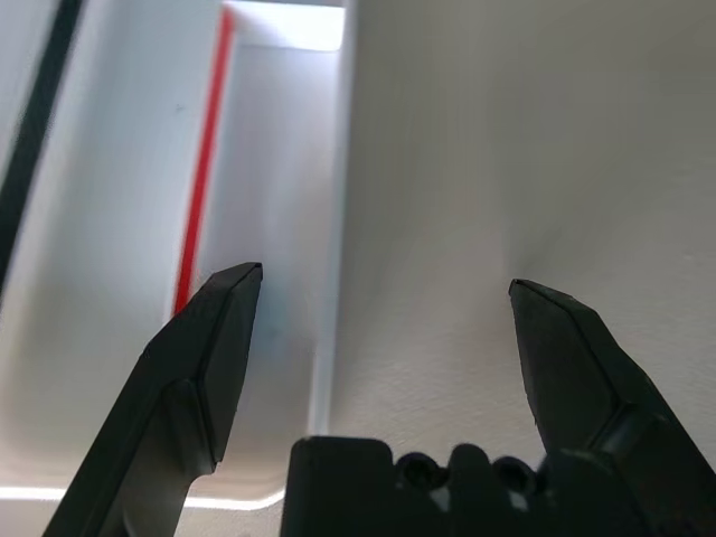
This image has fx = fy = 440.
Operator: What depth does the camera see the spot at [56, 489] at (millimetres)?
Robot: around 107 millimetres
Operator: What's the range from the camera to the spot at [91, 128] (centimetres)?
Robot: around 13.5 centimetres
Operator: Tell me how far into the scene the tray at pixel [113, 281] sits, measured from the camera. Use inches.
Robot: around 4.8 inches
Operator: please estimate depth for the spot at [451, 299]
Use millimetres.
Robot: around 127 millimetres
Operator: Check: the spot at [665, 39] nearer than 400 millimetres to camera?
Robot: yep
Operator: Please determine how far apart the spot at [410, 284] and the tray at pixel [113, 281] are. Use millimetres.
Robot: around 82 millimetres
